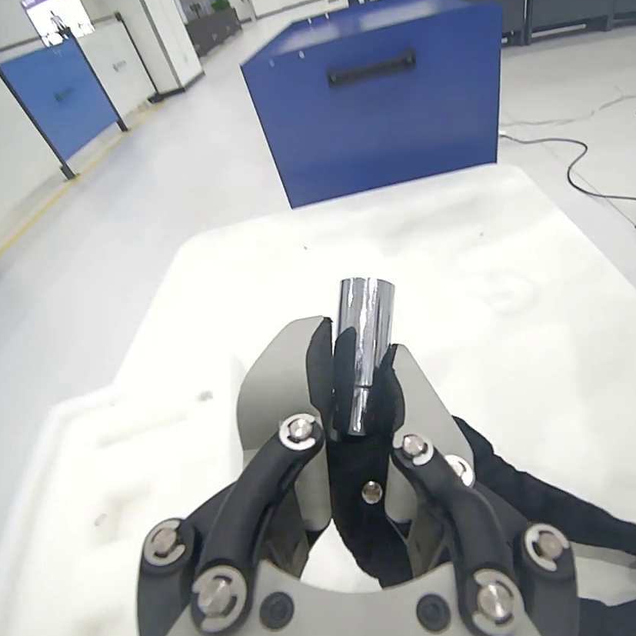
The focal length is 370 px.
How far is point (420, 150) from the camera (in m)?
0.645
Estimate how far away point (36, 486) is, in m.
0.311
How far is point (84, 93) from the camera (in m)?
3.757
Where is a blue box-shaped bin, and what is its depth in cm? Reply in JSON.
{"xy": [367, 96], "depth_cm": 58.7}
